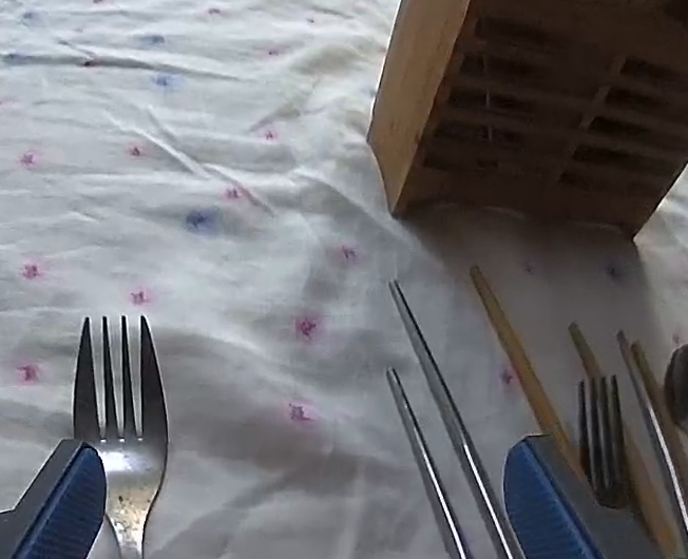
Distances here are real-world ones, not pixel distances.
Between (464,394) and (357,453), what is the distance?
0.048m

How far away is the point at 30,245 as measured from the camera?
0.700 ft

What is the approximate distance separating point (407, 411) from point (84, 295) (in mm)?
115

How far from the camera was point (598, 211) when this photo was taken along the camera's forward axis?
300 millimetres

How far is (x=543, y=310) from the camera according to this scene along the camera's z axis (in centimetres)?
26.1

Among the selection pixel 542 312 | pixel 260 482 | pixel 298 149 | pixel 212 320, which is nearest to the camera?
pixel 260 482

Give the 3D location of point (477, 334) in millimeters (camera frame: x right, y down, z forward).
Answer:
(51, 21, 243)

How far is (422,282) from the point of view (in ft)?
0.831

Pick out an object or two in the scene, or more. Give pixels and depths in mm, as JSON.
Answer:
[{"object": "fork", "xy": [130, 504], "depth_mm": 166}]

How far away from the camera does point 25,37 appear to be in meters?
0.300

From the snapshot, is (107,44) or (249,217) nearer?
(249,217)

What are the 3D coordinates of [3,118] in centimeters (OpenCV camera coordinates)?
(-15.0, -7.1, 25.3)

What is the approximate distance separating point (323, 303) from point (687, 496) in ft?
0.523

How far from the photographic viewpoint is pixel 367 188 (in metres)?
0.281

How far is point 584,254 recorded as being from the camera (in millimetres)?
294

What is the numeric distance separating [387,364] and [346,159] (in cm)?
10.9

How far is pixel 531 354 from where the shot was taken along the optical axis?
0.243m

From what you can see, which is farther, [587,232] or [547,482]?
[587,232]
